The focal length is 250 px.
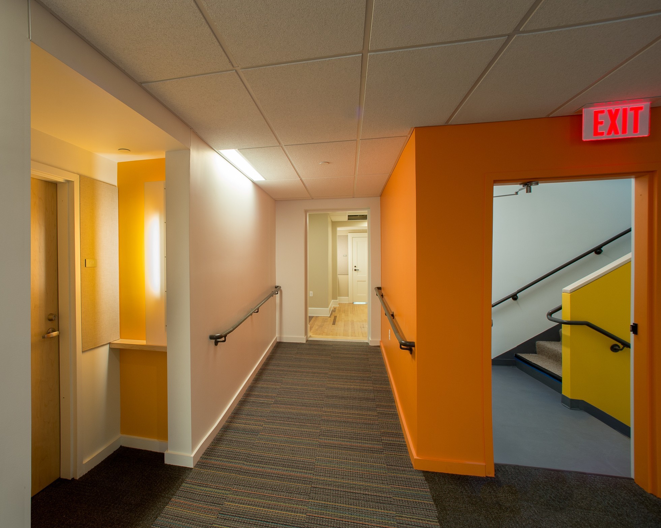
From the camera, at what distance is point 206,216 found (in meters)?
2.14

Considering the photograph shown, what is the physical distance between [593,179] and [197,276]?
10.0 feet

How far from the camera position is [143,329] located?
2.23 m

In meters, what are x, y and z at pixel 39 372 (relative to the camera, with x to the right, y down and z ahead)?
(-2.13, 0.79, 1.78)

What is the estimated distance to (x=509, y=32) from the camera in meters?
1.09

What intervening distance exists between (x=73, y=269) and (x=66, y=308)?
310 millimetres

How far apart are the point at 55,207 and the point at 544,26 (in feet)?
10.4

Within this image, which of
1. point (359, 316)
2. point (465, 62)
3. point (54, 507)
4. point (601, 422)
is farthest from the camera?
point (359, 316)

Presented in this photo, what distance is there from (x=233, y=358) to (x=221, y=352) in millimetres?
319

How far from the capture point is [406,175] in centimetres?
220

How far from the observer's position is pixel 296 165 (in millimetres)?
2684

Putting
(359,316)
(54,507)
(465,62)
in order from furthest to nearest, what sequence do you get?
(359,316) → (54,507) → (465,62)

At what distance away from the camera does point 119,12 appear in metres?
0.96

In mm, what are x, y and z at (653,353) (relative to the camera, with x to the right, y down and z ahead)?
(2193, 613, 1706)

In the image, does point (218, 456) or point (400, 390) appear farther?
point (400, 390)

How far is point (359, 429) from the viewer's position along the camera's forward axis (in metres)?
2.29

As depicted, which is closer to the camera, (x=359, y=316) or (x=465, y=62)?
(x=465, y=62)

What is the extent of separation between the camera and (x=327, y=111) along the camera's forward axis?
1.65 m

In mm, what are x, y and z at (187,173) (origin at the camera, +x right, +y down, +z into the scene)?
(-1091, -687, 1880)

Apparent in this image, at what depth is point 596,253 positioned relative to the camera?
11.5 ft

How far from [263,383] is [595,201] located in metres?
5.19

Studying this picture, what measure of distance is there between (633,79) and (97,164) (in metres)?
3.67

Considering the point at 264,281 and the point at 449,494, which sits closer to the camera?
the point at 449,494
